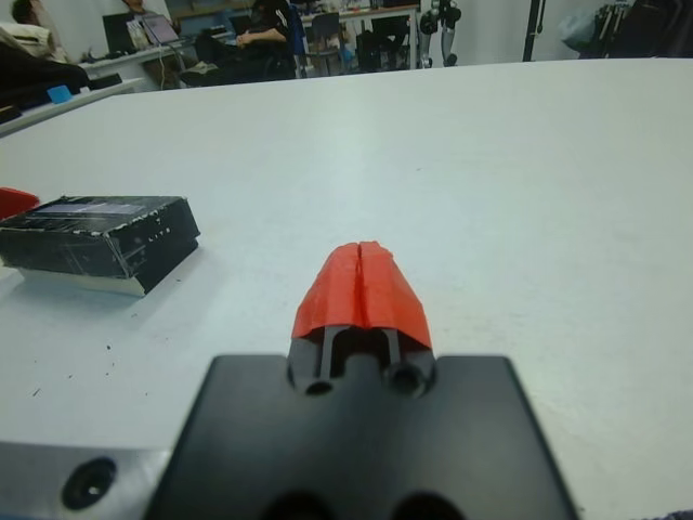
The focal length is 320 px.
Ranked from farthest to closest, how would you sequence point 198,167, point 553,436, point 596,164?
1. point 198,167
2. point 596,164
3. point 553,436

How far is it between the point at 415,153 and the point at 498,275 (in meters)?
0.183

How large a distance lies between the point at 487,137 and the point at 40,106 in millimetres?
990

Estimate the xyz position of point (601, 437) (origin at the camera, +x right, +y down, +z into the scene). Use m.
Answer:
(0.072, 0.046, 0.094)

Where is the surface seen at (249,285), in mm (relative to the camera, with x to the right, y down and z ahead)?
(-56, 2, 168)

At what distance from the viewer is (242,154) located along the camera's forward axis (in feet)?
1.126

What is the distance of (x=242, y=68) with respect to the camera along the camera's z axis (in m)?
1.987

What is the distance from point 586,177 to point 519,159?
0.052 meters

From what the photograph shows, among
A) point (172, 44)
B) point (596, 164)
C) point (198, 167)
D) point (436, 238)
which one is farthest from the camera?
point (172, 44)

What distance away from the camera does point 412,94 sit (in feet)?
1.519

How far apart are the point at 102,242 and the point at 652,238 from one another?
27.5 cm

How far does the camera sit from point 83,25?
5.935 ft

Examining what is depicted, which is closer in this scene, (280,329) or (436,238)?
(280,329)

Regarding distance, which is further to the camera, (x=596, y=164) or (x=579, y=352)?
(x=596, y=164)

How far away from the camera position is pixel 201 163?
335 mm

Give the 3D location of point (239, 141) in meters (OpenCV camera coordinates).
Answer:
(-0.139, -0.165, 0.382)

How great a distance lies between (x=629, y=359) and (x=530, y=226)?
93 mm

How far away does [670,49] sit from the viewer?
129.9 cm

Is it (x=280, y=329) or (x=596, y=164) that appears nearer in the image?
(x=280, y=329)

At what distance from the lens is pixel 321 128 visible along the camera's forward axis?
389mm

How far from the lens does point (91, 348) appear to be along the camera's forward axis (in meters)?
0.144

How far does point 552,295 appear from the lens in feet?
0.464
